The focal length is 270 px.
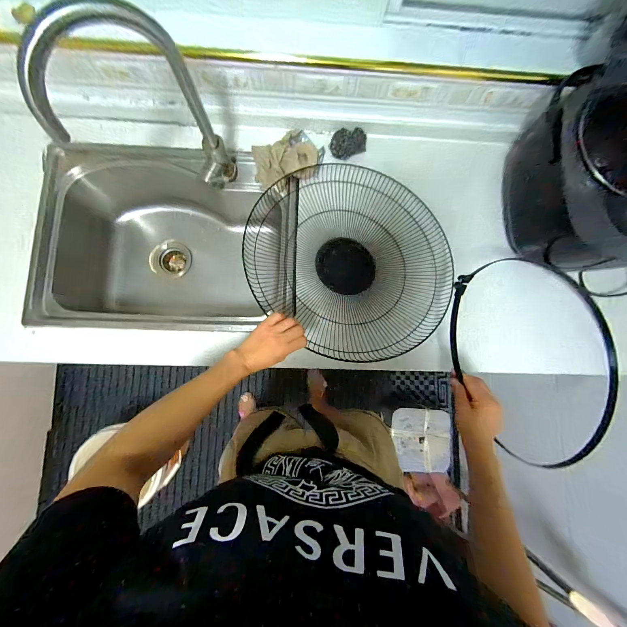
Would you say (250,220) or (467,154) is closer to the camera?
(250,220)

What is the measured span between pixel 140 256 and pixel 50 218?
0.236 metres

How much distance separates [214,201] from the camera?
794mm

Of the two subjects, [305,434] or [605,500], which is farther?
[605,500]

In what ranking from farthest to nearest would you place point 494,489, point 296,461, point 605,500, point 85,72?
point 605,500 → point 85,72 → point 494,489 → point 296,461

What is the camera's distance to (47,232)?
61.5 cm

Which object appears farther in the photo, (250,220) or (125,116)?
(125,116)

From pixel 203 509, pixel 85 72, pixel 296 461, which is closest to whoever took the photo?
pixel 203 509

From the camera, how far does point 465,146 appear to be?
0.674 meters

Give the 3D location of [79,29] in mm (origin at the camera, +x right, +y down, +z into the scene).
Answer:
(-273, -331, 320)

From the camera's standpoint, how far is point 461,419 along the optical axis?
0.471m

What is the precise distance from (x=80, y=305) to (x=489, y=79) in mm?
1050

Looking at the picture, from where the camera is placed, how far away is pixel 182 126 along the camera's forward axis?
2.159ft

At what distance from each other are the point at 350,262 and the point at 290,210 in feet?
0.615

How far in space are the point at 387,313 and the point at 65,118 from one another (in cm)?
84.0

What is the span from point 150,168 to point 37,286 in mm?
382

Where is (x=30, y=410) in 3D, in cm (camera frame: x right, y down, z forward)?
(-105.5, 36.2, 102.5)

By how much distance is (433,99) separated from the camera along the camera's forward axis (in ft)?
1.948

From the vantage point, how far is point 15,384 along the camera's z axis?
0.955 m

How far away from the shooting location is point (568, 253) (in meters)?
0.538

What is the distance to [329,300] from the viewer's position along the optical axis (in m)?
0.620

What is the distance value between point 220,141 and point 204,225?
10.37 inches

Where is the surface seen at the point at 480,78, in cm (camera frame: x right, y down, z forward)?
(33.9, -47.7, 55.7)
